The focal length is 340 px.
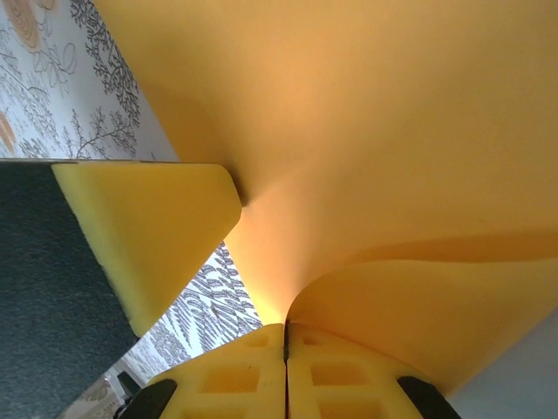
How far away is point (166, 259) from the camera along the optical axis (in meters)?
0.070

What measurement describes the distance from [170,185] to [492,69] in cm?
6.0

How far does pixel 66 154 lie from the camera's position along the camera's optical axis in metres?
0.194

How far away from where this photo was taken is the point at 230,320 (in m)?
0.133

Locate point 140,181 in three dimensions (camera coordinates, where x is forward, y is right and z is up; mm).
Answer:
(67, -28, 6)

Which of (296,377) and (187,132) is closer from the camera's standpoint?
(296,377)

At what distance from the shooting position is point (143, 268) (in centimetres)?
6.5

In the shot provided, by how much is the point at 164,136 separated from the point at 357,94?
7.1cm

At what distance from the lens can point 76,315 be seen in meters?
0.062

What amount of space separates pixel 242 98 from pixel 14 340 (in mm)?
64

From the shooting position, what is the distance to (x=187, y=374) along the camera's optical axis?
0.064 meters

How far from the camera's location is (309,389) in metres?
0.059

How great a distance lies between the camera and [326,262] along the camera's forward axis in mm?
80

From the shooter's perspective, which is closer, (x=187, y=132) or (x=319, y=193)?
(x=319, y=193)

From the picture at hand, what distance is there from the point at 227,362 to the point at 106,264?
0.031 meters

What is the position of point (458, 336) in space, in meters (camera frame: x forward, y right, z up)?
(0.063, 0.033, -0.024)

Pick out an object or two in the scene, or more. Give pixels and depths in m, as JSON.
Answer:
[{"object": "paper", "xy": [366, 131], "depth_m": 0.059}]

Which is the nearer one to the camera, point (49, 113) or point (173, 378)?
point (173, 378)
